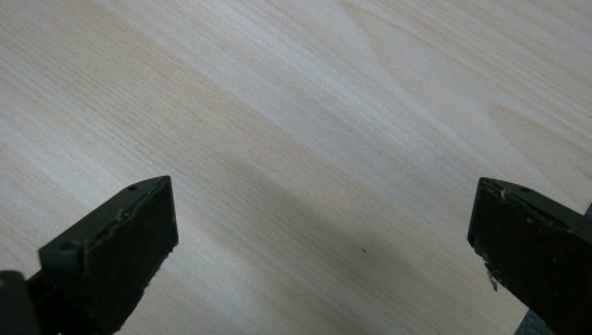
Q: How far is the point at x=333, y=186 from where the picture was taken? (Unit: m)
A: Approx. 0.138 metres
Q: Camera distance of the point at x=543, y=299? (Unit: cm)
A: Approx. 6.5 centimetres
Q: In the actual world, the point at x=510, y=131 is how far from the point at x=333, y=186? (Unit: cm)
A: Approx. 8.7 centimetres
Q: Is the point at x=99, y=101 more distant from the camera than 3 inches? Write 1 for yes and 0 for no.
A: 1
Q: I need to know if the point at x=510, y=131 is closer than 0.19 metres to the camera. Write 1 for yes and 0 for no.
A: 1
